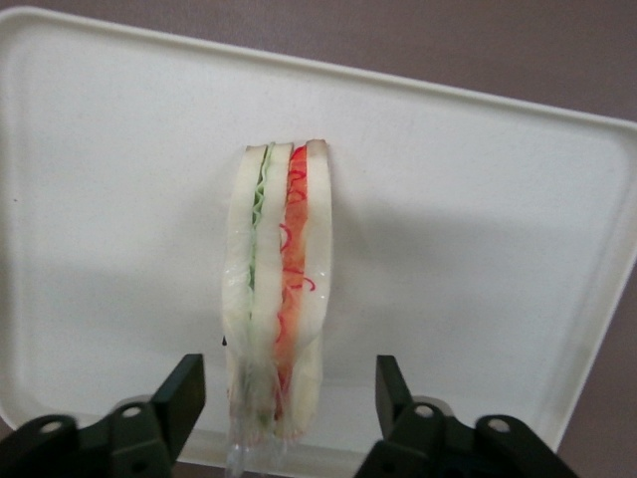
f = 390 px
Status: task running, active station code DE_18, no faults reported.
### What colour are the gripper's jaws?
Black

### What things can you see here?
A wrapped sandwich, a tray and gripper jaws

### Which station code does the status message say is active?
DE_18

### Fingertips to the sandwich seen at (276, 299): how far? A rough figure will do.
roughly 30 mm

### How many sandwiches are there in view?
There is one sandwich.

